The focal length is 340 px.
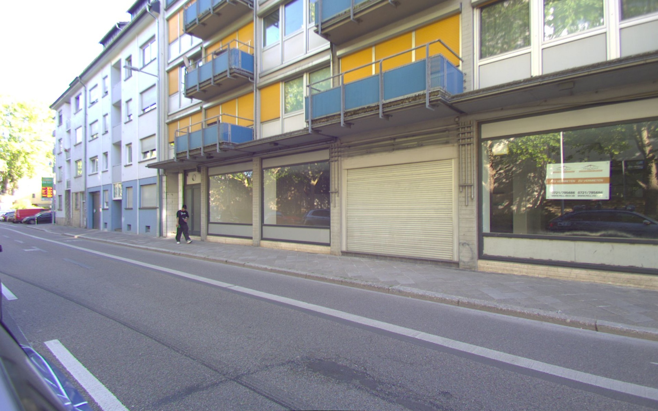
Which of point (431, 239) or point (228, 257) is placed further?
point (228, 257)

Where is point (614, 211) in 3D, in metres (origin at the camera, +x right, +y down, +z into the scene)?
(14.36, 0.32, 16.90)

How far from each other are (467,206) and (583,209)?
14.1 metres

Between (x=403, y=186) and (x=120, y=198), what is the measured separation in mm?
21446

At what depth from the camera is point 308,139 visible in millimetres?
10898

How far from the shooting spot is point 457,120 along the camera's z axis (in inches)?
319

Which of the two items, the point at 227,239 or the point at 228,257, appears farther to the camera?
the point at 227,239

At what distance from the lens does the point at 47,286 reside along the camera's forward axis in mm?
7064

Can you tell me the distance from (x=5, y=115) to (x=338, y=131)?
96106 mm

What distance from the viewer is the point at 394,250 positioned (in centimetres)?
928

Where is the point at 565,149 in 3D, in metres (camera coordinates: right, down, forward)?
(7.99, -1.77, 11.30)

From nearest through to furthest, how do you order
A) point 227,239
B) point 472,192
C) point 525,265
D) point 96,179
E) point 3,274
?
point 525,265 < point 472,192 < point 3,274 < point 227,239 < point 96,179

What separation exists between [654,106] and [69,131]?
41.4 m

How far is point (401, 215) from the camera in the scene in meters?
9.16

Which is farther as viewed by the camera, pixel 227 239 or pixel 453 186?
pixel 227 239

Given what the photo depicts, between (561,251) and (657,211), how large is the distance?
1413 centimetres

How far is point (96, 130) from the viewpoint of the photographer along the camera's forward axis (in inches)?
1090

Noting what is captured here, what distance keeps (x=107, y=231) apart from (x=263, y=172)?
60.0 ft

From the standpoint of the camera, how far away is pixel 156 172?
1925cm

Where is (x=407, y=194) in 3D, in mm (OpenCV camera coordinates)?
(2227, -270, 9070)

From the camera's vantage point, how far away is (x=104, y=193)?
1024 inches

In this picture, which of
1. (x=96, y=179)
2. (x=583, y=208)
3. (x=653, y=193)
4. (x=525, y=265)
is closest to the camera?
(x=525, y=265)

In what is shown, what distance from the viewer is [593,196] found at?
6.49 meters
